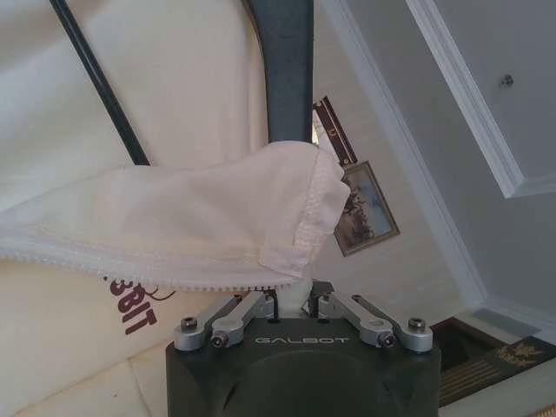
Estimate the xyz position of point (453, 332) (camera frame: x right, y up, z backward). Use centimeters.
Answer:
(169.4, -115.1, -320.0)

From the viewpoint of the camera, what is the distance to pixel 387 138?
3.522 metres

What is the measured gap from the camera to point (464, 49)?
2394mm

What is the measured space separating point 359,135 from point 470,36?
1386mm

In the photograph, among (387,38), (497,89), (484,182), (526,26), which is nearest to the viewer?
(526,26)

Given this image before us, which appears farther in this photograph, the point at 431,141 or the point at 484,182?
the point at 431,141

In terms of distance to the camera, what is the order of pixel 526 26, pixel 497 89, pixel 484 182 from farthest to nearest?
pixel 484 182, pixel 497 89, pixel 526 26

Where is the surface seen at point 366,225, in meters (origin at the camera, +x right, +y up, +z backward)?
(0.932, -0.146, -3.457)

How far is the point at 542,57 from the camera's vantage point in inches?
73.09

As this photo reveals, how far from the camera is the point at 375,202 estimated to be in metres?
3.467

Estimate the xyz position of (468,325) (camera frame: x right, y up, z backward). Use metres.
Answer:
(1.758, -1.035, -3.052)

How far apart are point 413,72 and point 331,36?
1.128 m

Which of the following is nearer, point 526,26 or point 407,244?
point 526,26

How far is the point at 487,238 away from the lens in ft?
9.591

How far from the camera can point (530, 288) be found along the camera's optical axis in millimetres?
2647

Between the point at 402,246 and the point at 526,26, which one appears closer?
the point at 526,26

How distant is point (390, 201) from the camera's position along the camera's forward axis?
3.477 metres

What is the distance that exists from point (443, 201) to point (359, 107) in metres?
1.285

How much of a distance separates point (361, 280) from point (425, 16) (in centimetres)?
236.2

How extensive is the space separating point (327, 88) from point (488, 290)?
8.496ft

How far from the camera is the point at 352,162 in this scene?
3.461 metres

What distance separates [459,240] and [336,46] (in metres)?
2.377

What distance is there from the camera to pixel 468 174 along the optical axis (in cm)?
278.3
